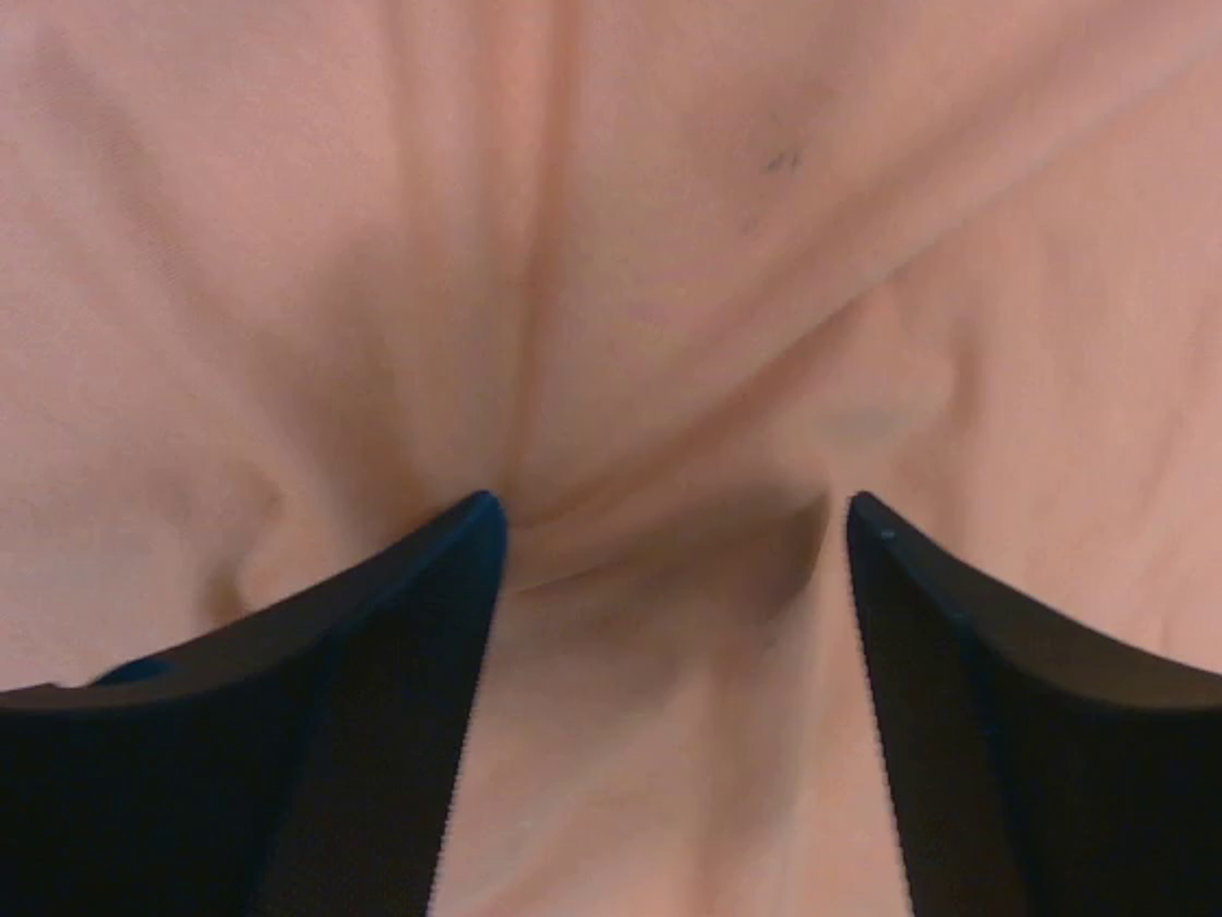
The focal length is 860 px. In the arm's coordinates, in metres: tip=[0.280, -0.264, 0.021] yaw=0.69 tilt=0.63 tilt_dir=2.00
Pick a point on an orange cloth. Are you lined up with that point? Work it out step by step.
Orange cloth: pixel (671, 208)
Where the gripper would land if lowered vertically: (663, 479)
Error right in the picture ≈ 0.002 m
Error up in the picture ≈ 0.049 m
Picture right, in the arm's axes = (cos(yaw), sin(yaw)) = (cos(0.69), sin(0.69)) = (0.771, 0.637)
Picture up, in the arm's axes = (-sin(yaw), cos(yaw)) = (-0.637, 0.771)
Move = error right * picture right + error up * picture up = 0.002 * (0.771, 0.637) + 0.049 * (-0.637, 0.771) = (-0.030, 0.039) m
Target = tip + move = (0.280, -0.264) + (-0.030, 0.039) = (0.250, -0.225) m
Distance to move = sqrt((-0.030)^2 + 0.039^2) = 0.049 m
Lined up (within 0.02 m)? 0.049 >= 0.02, so no
